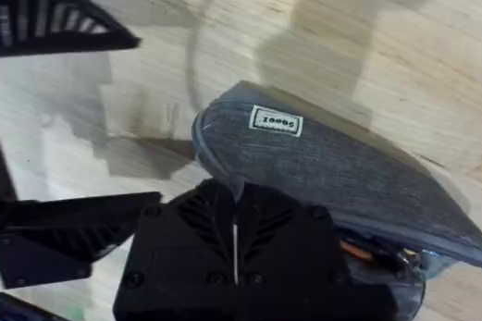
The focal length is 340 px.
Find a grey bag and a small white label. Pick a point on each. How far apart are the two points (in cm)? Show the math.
Grey bag: pixel (265, 147), depth ≈ 23.0 cm
Small white label: pixel (269, 119), depth ≈ 24.2 cm
Difference in the image plane ≈ 2.1 cm
Depth difference = 24.2 - 23.0 = 1.2 cm
Total distance = sqrt(difference in the image plane^2 + depth difference^2) = sqrt(2.1^2 + 1.2^2) = 2.4 cm
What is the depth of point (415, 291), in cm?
28.0
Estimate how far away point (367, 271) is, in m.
0.295
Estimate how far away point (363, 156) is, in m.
0.237
